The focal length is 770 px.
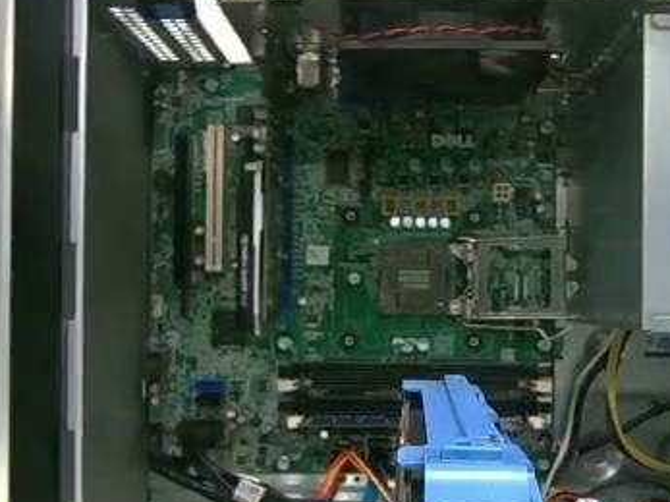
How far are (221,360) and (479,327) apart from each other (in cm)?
15.6

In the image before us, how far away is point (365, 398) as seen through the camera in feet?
1.48

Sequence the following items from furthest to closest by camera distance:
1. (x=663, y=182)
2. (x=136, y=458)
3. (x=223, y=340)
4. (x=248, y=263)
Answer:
(x=223, y=340), (x=136, y=458), (x=248, y=263), (x=663, y=182)

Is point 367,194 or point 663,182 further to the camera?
point 367,194

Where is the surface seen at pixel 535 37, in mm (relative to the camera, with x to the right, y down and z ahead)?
(86, -91, 324)

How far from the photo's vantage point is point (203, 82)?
1.569 ft

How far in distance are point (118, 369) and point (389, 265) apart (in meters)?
0.16

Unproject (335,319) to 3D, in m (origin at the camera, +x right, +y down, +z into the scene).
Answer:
(0.001, 0.042, 0.463)

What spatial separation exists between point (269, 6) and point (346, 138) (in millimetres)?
132

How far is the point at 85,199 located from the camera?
0.36 metres

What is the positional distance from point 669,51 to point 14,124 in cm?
27.1

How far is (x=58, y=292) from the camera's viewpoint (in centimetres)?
31.6

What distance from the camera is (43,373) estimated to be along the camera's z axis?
314 mm

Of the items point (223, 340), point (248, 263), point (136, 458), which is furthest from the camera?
point (223, 340)

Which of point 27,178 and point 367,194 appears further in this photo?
point 367,194

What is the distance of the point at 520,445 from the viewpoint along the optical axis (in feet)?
1.44

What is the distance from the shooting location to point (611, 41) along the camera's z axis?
35.9cm

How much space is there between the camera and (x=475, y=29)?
0.32m

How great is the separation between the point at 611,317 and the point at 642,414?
5.06 inches

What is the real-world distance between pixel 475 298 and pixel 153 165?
210 millimetres

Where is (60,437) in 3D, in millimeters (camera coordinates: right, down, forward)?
(-109, 75, 314)

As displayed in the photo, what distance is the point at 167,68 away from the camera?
48.1 centimetres
